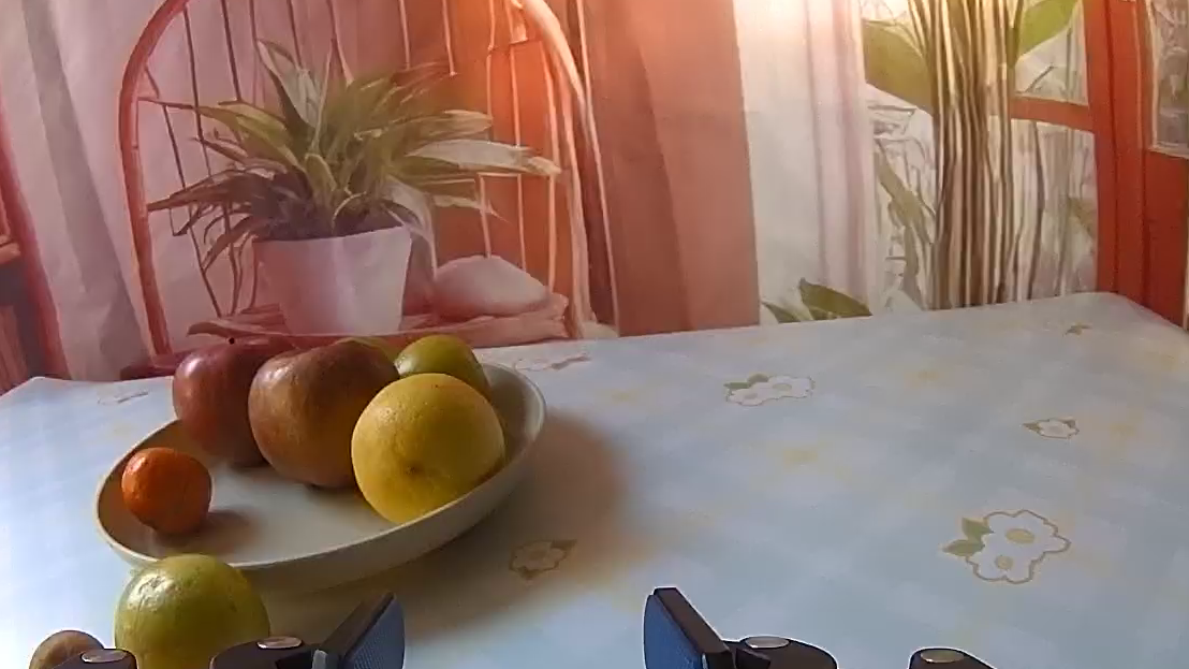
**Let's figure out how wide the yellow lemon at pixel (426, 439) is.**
5.6cm

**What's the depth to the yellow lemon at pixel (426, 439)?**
27.8cm

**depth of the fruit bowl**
31.7cm

